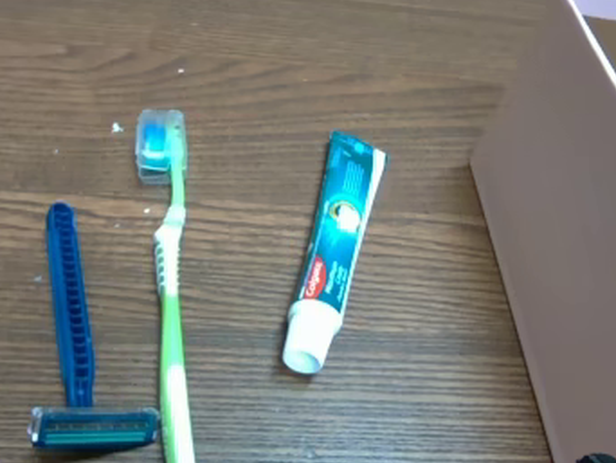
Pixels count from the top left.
What width must the gripper clear to close on the toothpaste tube @ [334, 251]? Measure in mm.
21 mm.

What's the 3D distance the green toothbrush @ [168, 330] to the blue razor @ [72, 337]? Measure in mm.
35 mm.

Report the depth value at the toothpaste tube @ [334, 251]. Measure in mm.
248 mm.

